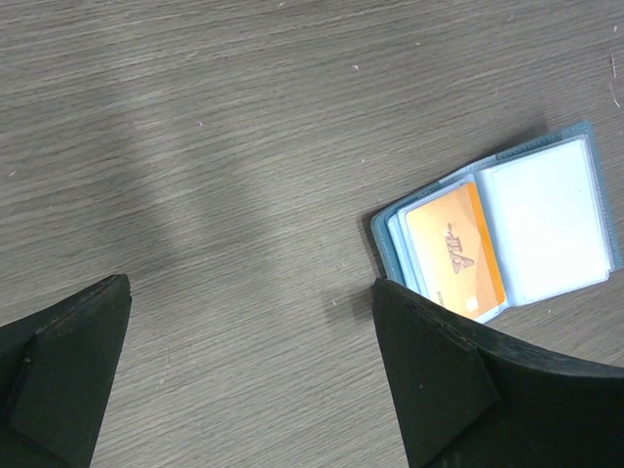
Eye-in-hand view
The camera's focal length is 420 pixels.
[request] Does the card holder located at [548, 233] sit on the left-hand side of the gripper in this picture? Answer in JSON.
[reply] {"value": false}
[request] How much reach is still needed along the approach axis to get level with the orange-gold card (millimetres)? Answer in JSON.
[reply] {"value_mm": 88}
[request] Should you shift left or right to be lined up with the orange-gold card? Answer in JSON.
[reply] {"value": "right"}
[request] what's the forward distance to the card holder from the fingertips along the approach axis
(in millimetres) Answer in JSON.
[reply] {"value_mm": 87}
